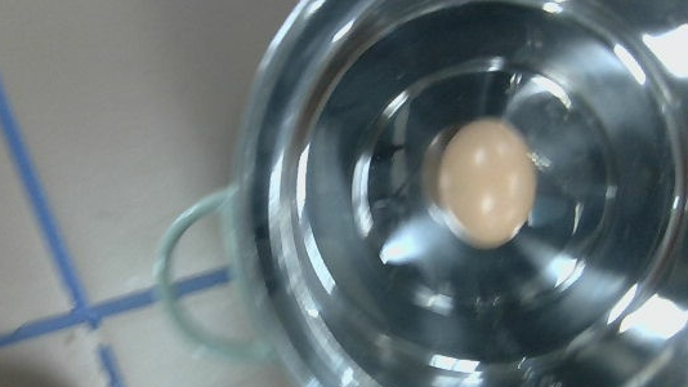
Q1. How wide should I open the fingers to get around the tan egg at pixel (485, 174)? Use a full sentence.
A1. A gripper closing on the tan egg at pixel (485, 174) needs an opening of about 4.5cm.

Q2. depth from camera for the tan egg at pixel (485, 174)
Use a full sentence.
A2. The camera is separated from the tan egg at pixel (485, 174) by 26.6cm.

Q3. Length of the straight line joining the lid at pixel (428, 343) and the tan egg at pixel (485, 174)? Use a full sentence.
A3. The 3D distance between the lid at pixel (428, 343) and the tan egg at pixel (485, 174) comes to 9.2cm.

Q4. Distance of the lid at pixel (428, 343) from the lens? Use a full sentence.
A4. From where the picture was taken, the lid at pixel (428, 343) is about 30.3cm away.

